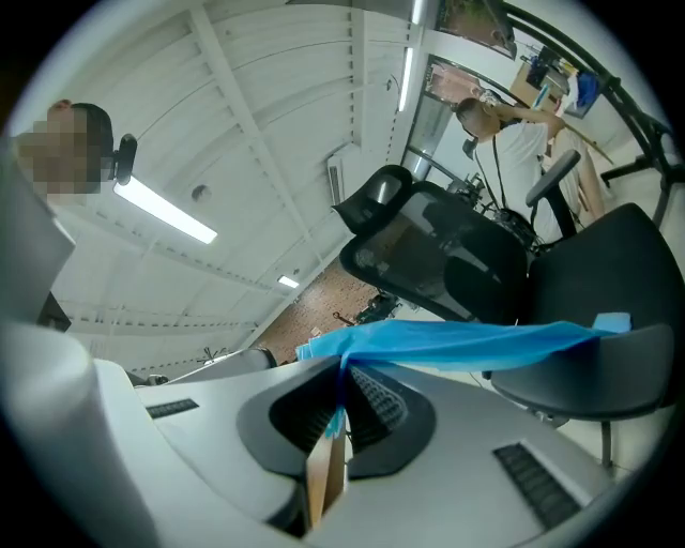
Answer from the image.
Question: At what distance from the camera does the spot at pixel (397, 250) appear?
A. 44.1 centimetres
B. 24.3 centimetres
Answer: A. 44.1 centimetres

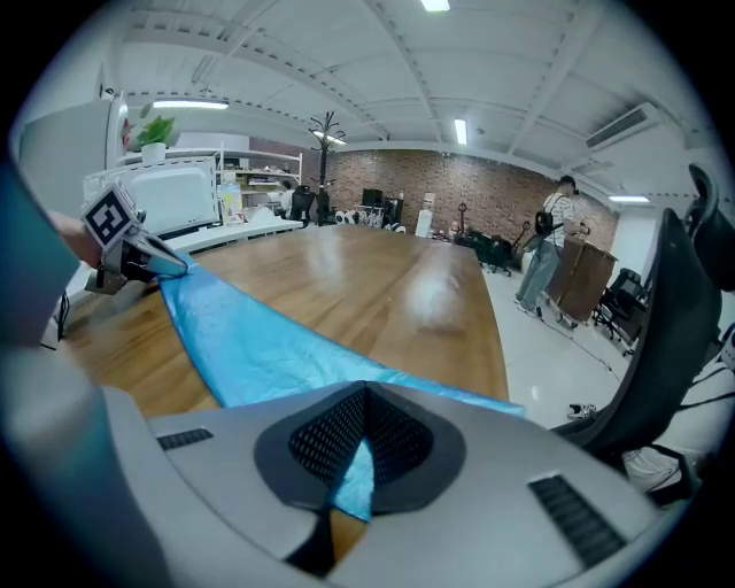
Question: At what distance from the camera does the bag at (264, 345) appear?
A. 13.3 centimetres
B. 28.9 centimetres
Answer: A. 13.3 centimetres

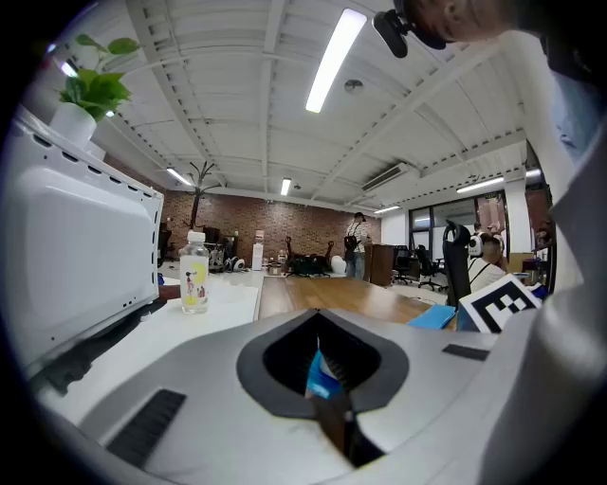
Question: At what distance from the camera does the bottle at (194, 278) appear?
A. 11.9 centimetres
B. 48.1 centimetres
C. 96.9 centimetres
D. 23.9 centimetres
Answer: D. 23.9 centimetres

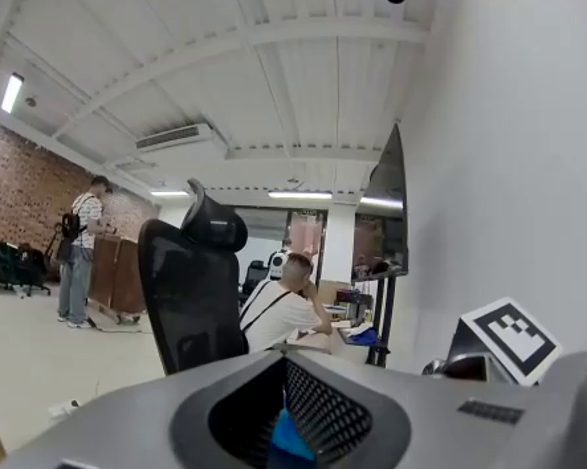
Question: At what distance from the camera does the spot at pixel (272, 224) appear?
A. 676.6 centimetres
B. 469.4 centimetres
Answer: B. 469.4 centimetres

